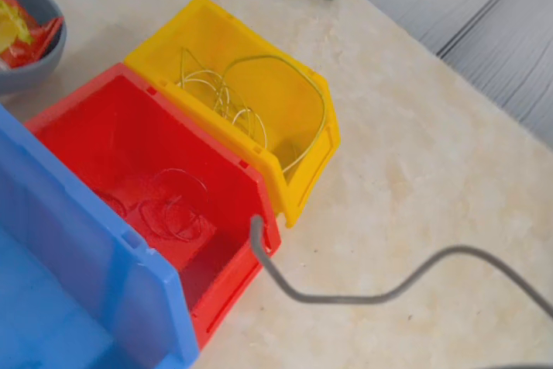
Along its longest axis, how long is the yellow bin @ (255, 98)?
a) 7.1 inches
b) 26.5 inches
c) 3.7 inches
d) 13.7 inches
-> a)
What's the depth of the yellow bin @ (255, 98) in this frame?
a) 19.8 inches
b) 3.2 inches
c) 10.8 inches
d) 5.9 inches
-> a)
